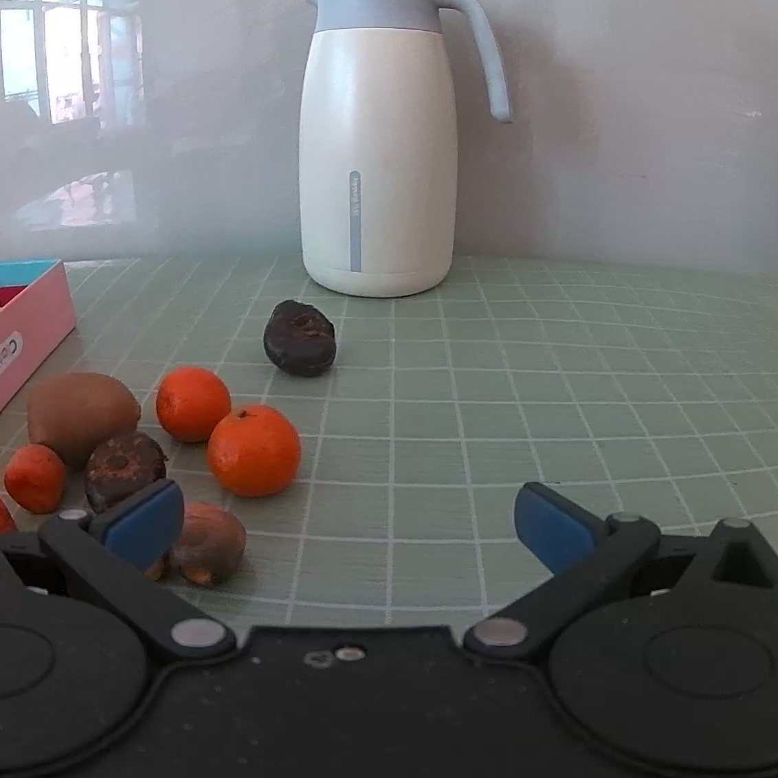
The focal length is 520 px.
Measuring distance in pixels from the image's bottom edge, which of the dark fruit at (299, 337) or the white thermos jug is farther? the white thermos jug
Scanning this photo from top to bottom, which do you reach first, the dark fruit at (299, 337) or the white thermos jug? the white thermos jug
